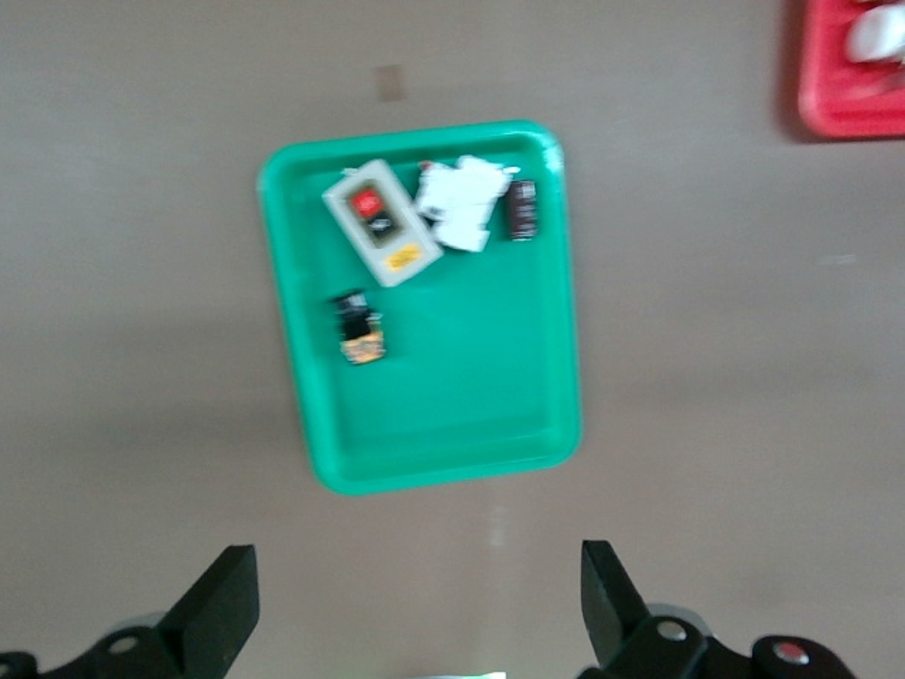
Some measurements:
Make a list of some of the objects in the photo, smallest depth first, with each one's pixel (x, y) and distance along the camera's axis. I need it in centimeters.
- dark cylindrical battery: [521, 195]; 48.6 cm
- black and orange battery: [361, 333]; 50.7 cm
- red plastic tray: [839, 96]; 51.7 cm
- green plastic tray: [478, 376]; 55.2 cm

